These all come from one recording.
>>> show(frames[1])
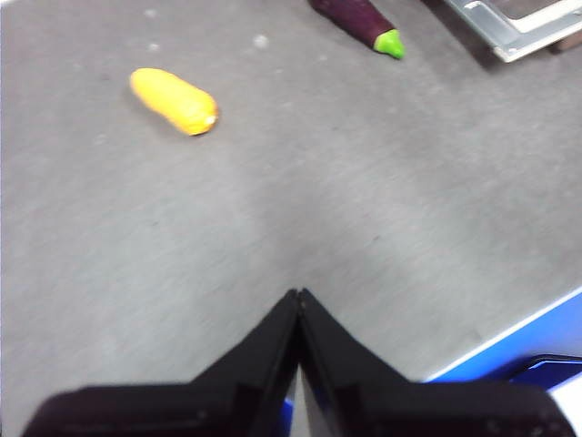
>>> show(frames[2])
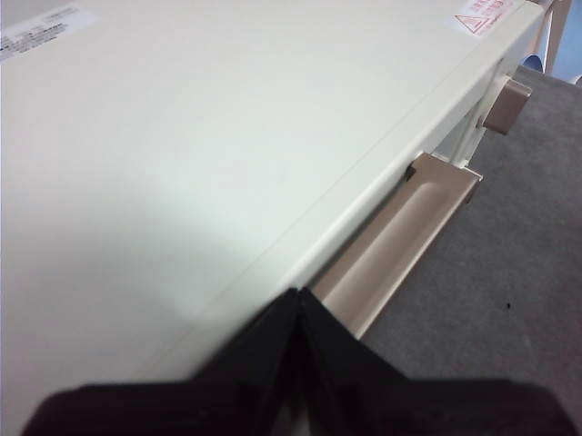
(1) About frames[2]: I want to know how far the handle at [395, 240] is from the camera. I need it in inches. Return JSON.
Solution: {"answer_in": 6.3}
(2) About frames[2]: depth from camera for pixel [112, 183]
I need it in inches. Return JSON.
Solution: {"answer_in": 6.0}
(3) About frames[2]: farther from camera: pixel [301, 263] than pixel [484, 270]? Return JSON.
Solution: {"answer": false}
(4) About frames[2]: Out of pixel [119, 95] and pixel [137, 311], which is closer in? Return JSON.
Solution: {"answer": "pixel [137, 311]"}
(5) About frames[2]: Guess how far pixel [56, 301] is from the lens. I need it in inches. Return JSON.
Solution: {"answer_in": 4.9}
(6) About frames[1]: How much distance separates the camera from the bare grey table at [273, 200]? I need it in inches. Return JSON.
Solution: {"answer_in": 16.7}
